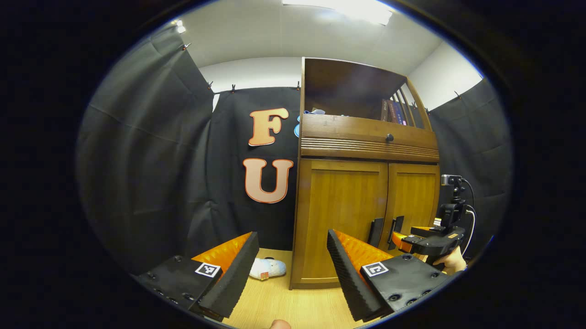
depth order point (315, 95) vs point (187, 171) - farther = Point (315, 95).
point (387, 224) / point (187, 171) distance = 103.3 centimeters.
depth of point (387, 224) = 36.5 centimeters.
